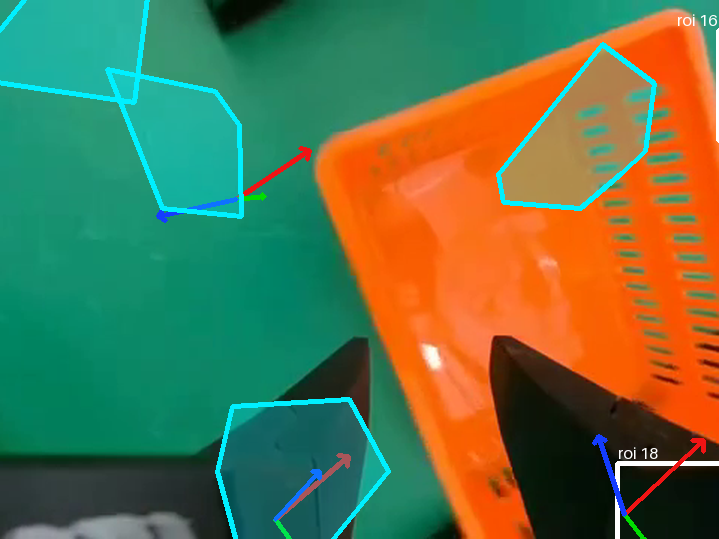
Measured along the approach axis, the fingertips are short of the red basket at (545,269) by 8.5 centimetres.
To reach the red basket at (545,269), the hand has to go right.
